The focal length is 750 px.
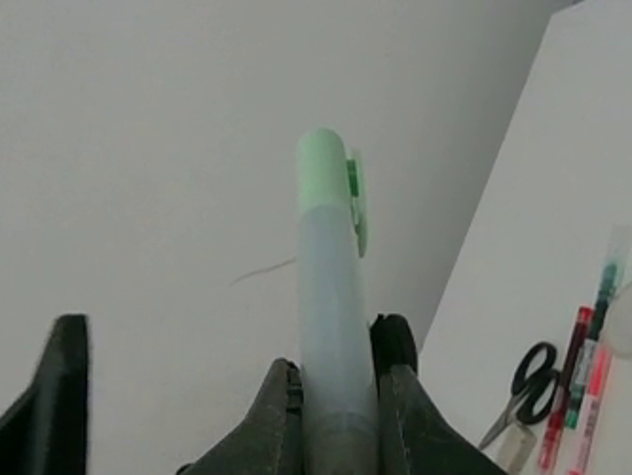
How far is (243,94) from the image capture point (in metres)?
0.780

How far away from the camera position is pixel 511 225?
65.8cm

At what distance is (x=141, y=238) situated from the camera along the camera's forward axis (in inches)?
30.30

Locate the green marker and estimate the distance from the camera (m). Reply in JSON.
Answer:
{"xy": [327, 316], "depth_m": 0.146}

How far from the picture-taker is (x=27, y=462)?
0.572ft

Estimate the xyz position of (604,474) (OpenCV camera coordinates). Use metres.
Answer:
(0.169, 0.138, 0.422)

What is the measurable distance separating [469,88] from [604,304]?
40.5cm

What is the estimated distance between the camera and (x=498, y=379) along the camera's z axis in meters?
0.576

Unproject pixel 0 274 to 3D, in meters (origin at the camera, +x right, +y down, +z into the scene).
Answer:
(-0.308, 0.037, 0.745)

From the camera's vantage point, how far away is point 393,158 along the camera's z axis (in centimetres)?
81.6

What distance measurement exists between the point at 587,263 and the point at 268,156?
0.374 metres

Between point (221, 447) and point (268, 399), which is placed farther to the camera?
point (268, 399)

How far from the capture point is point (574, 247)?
1.792 feet

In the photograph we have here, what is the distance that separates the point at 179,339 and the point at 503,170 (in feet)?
1.222

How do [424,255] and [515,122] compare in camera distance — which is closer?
[515,122]

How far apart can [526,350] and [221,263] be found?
13.91 inches

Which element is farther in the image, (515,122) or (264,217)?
(264,217)

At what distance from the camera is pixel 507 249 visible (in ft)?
2.123
